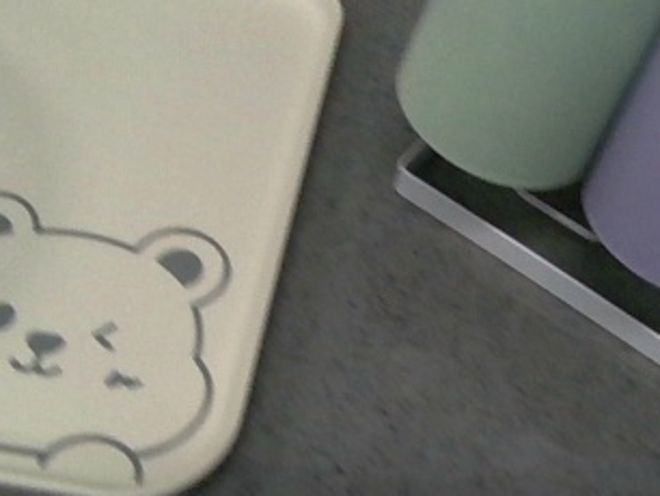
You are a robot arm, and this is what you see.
Quick one: depth of pixel (402, 438)?
Answer:
29.6 cm
Quick one: depth of pixel (139, 251)?
Answer:
32.8 cm
Quick one: depth of pixel (471, 376)?
Answer:
31.5 cm
Quick one: depth of pixel (328, 108)?
Answer:
39.6 cm
Quick one: depth of pixel (501, 91)?
Answer:
27.4 cm
